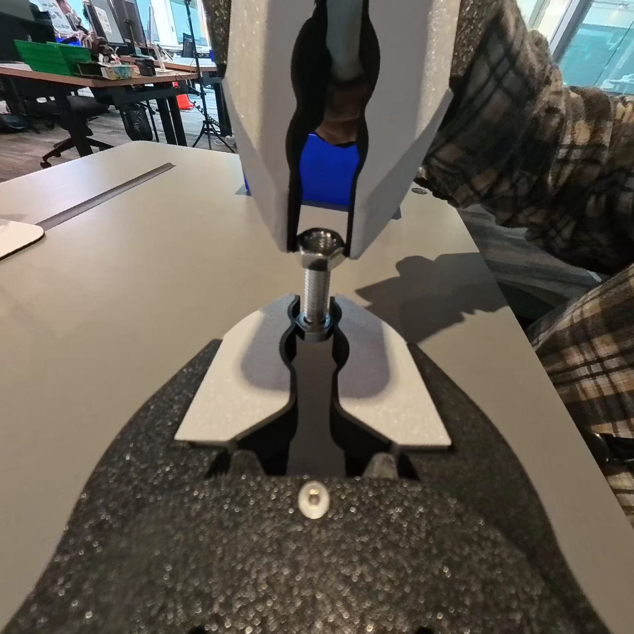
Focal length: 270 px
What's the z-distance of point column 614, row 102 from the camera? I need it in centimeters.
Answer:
approx. 22.6 centimeters
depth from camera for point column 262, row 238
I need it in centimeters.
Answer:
approx. 37.3 centimeters
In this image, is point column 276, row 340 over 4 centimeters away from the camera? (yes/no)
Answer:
yes
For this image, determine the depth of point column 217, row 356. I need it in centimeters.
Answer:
approx. 8.7 centimeters
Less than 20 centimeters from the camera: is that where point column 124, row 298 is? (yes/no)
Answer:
no
